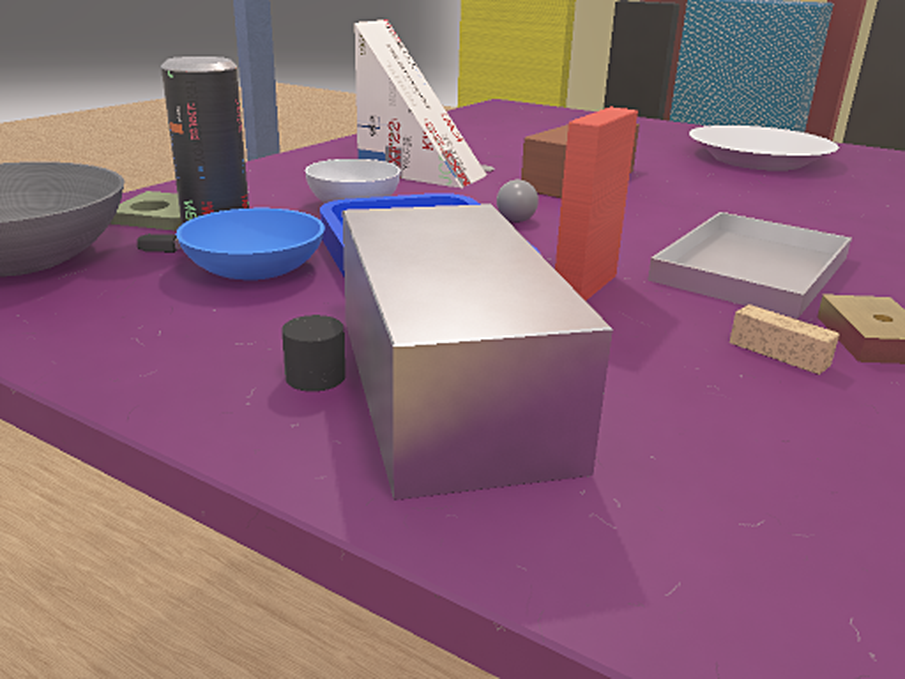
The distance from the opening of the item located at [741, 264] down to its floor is 1.5cm.
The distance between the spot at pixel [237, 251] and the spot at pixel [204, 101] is 10.9cm.
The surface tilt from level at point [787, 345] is 90°.
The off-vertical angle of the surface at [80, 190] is 30°.
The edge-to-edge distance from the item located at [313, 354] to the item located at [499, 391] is 0.7cm.
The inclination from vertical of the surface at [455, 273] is 90°.
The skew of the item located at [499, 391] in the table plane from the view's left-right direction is 77°.
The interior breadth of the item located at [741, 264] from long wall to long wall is 10.1cm.
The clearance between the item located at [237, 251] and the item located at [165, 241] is 1.8cm.
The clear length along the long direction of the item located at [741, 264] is 14.5cm.
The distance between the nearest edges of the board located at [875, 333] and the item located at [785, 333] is 2.1cm.
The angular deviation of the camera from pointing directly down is 64°.
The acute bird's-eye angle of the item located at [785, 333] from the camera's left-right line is 45°.
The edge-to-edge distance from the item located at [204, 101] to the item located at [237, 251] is 0.7cm.
